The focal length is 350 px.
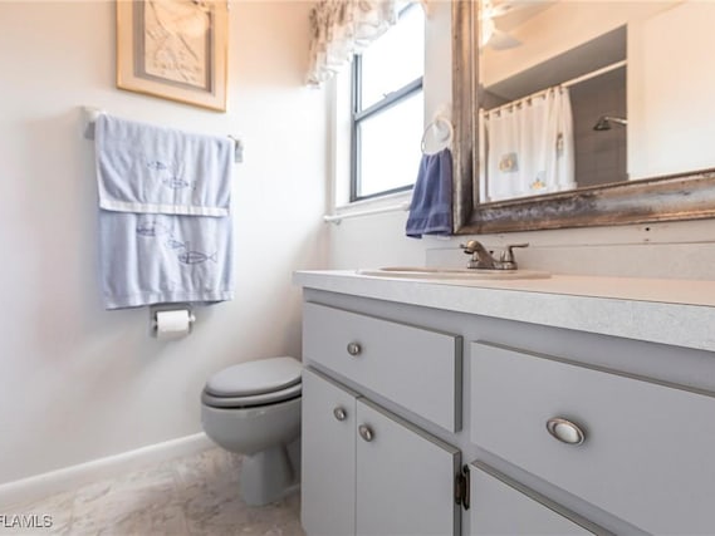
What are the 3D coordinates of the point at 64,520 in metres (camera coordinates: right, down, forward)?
(-0.98, 0.85, 1.22)

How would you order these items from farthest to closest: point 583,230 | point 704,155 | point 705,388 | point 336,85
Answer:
point 336,85, point 583,230, point 704,155, point 705,388

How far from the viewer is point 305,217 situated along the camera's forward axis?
189 cm

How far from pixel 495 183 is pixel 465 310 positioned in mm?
695

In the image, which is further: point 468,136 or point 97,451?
point 97,451

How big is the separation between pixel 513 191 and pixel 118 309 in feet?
4.89

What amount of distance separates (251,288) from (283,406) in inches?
26.7

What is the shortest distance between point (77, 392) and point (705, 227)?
1993 mm

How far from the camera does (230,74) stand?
1.66m

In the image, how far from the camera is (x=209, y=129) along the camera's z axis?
5.33 ft

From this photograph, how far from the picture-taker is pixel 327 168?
1958mm

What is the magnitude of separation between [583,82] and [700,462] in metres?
0.92

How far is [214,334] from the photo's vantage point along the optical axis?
1.65 meters

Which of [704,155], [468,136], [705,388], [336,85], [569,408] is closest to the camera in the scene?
[705,388]

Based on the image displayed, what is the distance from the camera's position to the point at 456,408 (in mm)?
576

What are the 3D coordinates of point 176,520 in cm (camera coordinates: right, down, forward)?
(-61, 85, 122)

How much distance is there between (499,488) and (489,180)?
0.88m

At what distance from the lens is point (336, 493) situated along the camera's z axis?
2.90 feet

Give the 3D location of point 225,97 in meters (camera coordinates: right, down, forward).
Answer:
(-0.60, -0.78, 1.63)

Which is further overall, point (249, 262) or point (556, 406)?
point (249, 262)

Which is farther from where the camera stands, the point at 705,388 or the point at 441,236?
the point at 441,236

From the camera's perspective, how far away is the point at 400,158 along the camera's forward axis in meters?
1.70

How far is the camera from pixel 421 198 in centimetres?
126
